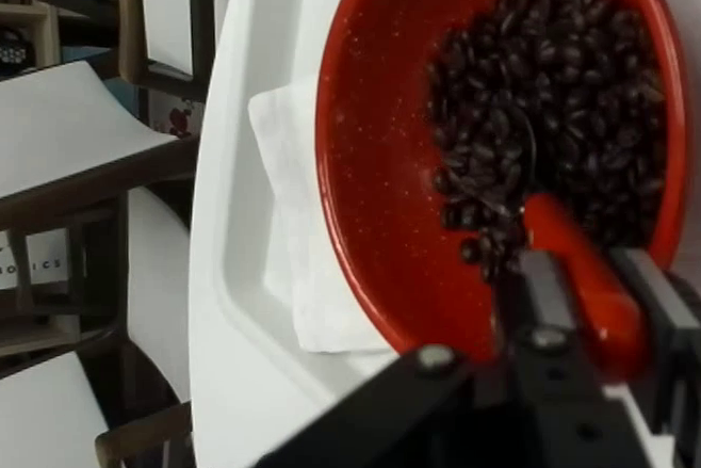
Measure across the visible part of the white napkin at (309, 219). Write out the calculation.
Actual size ≈ 13.7 cm
Edges: (274, 90), (345, 351)
Size in the image = √((345 - 274)² + (351 - 90)²) = 270 px
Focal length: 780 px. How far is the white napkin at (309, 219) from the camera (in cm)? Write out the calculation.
Depth = focal length · actual size / size in the image = 780 · 13.7 / 270 = 39.6 cm
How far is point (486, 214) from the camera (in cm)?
29.8
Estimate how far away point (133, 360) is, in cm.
162.8
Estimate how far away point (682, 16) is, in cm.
24.0
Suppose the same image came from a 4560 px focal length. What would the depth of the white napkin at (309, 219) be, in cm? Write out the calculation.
Depth = focal length · actual size / size in the image = 4560 · 13.7 / 270 = 231.4 cm
